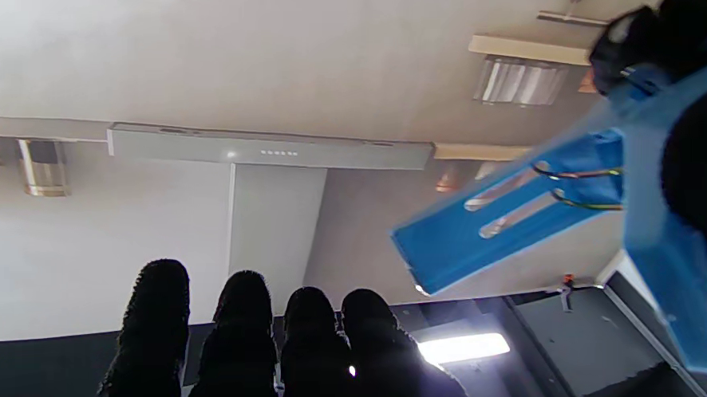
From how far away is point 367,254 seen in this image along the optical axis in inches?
38.70

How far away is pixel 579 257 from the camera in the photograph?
4.109ft

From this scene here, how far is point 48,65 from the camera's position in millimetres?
578

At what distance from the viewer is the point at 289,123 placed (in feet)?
2.41

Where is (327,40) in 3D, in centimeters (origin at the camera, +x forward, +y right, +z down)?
(65.8, -4.1, -24.5)

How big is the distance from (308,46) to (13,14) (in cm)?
39.5

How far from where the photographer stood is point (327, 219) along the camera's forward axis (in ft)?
2.92

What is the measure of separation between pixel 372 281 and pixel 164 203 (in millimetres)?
510

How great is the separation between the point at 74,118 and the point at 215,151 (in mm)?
212

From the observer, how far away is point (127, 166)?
683 millimetres

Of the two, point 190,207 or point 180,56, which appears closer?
point 180,56

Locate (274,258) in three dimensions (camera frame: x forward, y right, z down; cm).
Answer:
(91.5, -16.7, 12.4)

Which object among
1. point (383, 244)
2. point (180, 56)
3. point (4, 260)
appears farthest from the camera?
point (383, 244)

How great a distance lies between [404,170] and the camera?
0.85m

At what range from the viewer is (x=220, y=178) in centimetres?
75.0

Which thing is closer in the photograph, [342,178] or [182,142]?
[182,142]

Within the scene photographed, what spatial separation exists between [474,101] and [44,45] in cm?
68.5

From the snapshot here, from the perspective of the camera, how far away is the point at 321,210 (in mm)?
871

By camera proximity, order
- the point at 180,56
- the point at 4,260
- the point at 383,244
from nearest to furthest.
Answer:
the point at 180,56, the point at 4,260, the point at 383,244

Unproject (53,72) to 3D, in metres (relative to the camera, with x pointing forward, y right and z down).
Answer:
(0.585, -0.427, -0.178)

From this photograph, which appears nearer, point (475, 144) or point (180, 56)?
point (180, 56)

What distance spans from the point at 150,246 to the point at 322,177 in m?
0.35

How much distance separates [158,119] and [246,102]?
5.53 inches
